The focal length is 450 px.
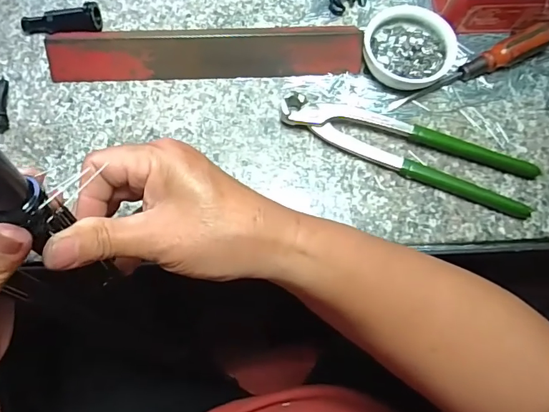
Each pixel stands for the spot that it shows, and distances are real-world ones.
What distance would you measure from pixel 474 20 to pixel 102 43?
12.37 inches

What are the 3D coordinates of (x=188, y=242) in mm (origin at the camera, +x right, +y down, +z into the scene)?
(-42, 17, 217)

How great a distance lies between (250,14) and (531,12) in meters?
0.239

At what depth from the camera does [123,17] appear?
1.273ft

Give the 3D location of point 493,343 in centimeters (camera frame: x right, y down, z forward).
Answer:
(12.2, 7.6, 27.1)

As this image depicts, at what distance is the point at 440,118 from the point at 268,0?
0.185 meters

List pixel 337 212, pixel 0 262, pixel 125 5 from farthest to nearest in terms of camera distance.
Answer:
pixel 125 5, pixel 337 212, pixel 0 262

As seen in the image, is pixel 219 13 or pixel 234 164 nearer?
pixel 234 164

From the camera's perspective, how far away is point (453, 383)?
0.879 feet

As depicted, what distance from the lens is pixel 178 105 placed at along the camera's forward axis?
369 millimetres

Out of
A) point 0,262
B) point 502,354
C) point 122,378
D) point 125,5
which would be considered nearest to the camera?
point 0,262

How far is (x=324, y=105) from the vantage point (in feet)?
1.177

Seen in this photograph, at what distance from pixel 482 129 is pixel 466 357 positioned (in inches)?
7.72

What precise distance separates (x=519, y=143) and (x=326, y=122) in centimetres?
15.9

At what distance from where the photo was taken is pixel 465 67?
1.254 ft

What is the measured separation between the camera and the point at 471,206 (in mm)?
362

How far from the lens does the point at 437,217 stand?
0.357 m

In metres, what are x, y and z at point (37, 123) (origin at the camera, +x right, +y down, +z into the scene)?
(-0.195, -0.069, 0.356)

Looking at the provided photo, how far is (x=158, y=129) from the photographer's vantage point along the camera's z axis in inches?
14.22

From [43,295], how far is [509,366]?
42.6cm

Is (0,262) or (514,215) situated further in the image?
(514,215)

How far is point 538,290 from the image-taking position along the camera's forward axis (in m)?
0.829

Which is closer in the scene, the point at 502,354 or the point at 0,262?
the point at 0,262
